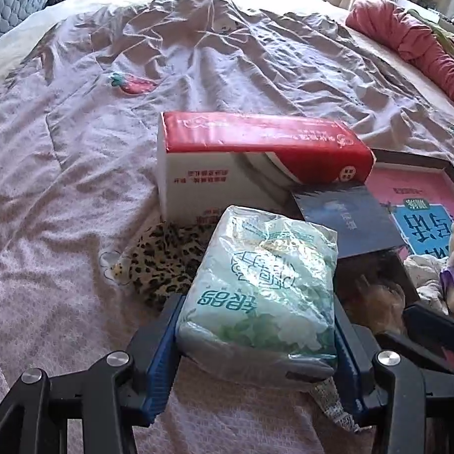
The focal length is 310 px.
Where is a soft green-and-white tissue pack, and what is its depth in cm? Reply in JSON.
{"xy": [256, 320], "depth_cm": 9.1}
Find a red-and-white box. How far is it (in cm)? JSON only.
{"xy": [217, 159], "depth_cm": 20.5}
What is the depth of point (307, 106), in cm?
44.8
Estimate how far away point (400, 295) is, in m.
0.206
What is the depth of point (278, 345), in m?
0.088
